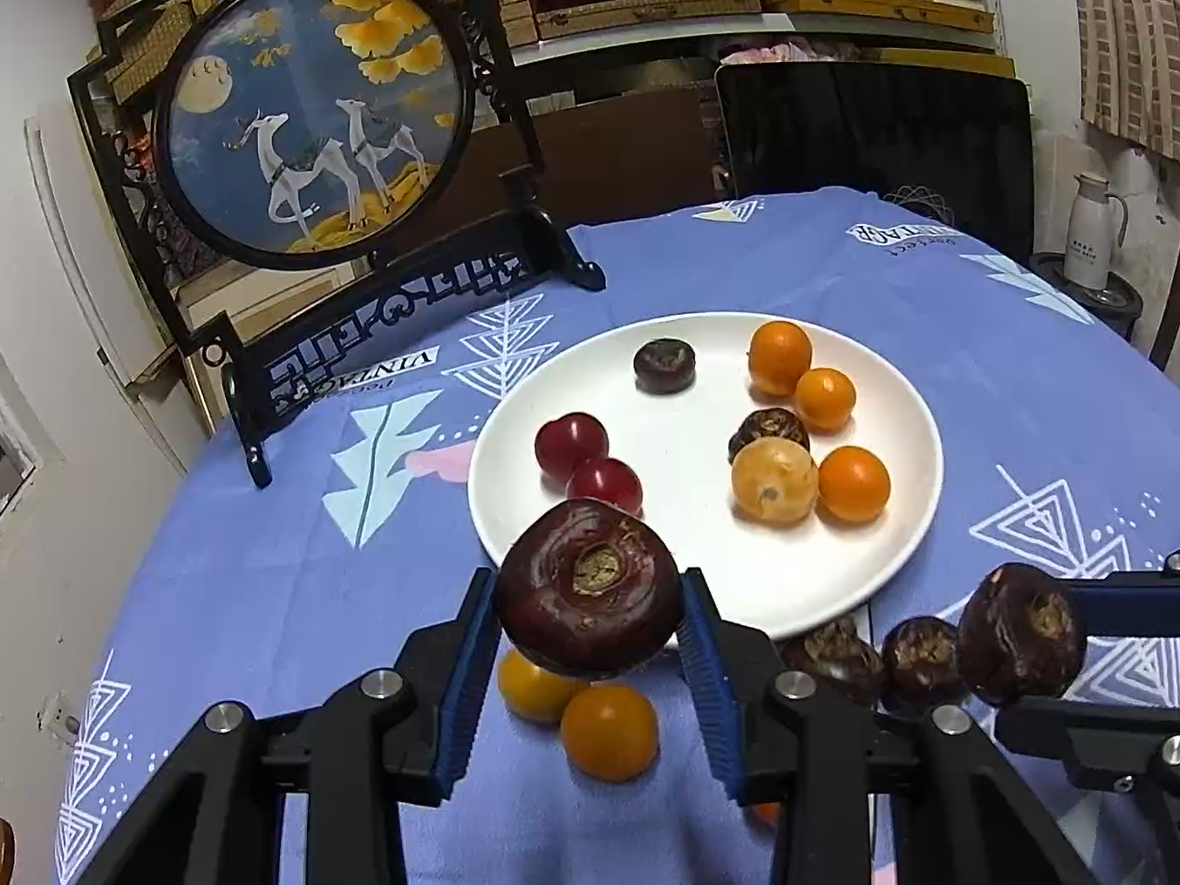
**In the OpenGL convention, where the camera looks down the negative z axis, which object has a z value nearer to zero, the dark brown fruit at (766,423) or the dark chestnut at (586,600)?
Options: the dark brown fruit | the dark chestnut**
the dark chestnut

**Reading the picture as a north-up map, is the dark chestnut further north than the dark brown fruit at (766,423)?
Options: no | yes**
no

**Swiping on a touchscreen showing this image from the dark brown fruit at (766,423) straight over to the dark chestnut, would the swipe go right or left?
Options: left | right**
left

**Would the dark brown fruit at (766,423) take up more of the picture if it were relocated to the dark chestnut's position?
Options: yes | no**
yes

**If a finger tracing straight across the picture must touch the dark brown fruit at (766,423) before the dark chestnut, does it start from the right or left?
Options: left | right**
right

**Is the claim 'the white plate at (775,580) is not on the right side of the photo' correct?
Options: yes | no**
no

